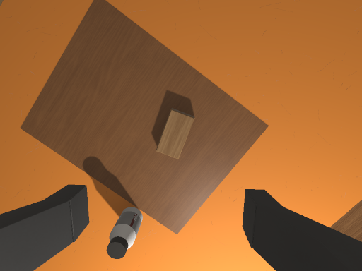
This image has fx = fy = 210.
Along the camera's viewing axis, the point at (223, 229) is 41.0 cm out.
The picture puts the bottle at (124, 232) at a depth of 34.1 cm.
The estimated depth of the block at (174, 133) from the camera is 35.3 cm.
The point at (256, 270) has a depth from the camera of 42.5 cm.
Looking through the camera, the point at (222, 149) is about 37.8 cm away.
